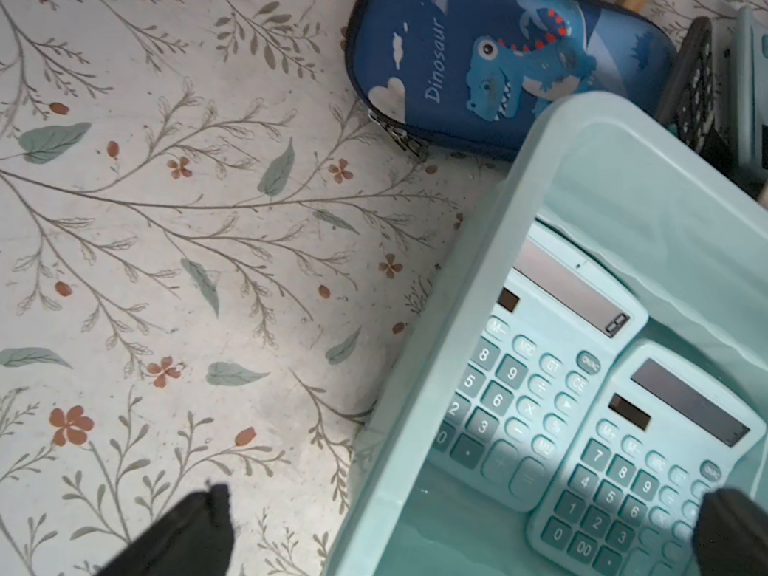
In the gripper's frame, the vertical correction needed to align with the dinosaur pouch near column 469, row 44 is 47 millimeters up.
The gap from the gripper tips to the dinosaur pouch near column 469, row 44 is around 259 millimeters.
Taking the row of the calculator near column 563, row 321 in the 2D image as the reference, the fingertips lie below it.
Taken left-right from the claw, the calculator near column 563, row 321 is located 66 millimeters right.
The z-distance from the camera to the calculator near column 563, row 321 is 305 millimeters.
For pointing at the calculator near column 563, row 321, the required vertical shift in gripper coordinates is down.
